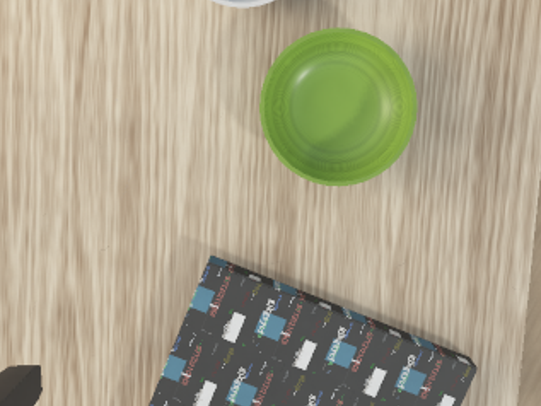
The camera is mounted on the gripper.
Measured from the camera, the book seen at x=299, y=382 is 42.7 centimetres away.
In this image, the depth of the bowl seen at x=338, y=106 is roughly 40.7 centimetres.
distance from the surface at x=174, y=338 to the bowl seen at x=338, y=106 is roughly 20.6 centimetres
